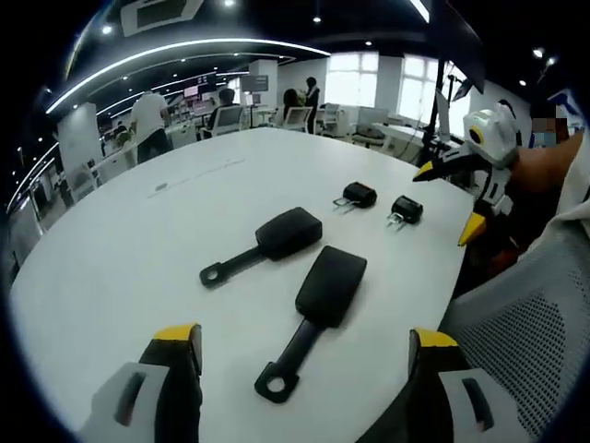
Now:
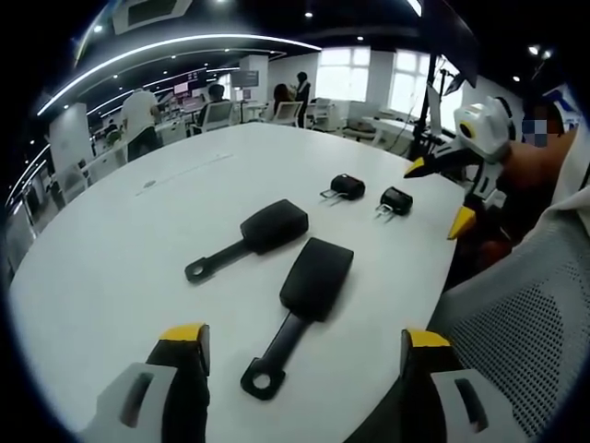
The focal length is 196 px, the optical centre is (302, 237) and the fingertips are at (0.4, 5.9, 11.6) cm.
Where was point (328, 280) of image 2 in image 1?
[342, 287]
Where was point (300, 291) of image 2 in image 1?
[314, 297]
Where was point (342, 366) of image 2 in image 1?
[354, 371]
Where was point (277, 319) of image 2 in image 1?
[292, 325]
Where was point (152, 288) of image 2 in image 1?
[164, 292]
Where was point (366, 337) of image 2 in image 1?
[377, 343]
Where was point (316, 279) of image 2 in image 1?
[330, 286]
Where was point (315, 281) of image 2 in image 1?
[330, 288]
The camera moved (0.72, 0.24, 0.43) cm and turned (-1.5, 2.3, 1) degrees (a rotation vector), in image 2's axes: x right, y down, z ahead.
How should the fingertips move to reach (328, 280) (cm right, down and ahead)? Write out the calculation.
Match in image 1: (342, 287)
Lens distortion: small
With the camera's turn undone = (342, 287) rotated by (1.5, -2.3, -1) degrees = (334, 281)
Disparity in x = 334 - 328 = 6 px, too small to triangulate
Depth ≈ 16.4 cm
Right of the camera = (x - centre x) · depth / focal length = (328 - 302) · 16.4 / 196 = 2.2 cm
Down from the camera = (y - centre y) · depth / focal length = (280 - 237) · 16.4 / 196 = 3.6 cm
From the fingertips = (right, down, depth) - fingertips = (2.2, 3.6, 16.4) - (0.4, 5.9, 11.6) = (1.8, -2.3, 4.8) cm
Between the fingers? no
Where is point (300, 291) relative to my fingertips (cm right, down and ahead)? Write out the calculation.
Match in image 1: (314, 297)
Lens distortion: small
With the camera's turn undone = (314, 297) rotated by (1.5, -2.3, -1) degrees = (307, 291)
Disparity in x = 307 - 300 = 7 px, too small to triangulate
Depth ≈ 15.9 cm
Right of the camera = (x - centre x) · depth / focal length = (300 - 302) · 15.9 / 196 = -0.2 cm
Down from the camera = (y - centre y) · depth / focal length = (291 - 237) · 15.9 / 196 = 4.4 cm
From the fingertips = (right, down, depth) - fingertips = (-0.2, 4.4, 15.9) - (0.4, 5.9, 11.6) = (-0.6, -1.5, 4.3) cm
Between the fingers? no
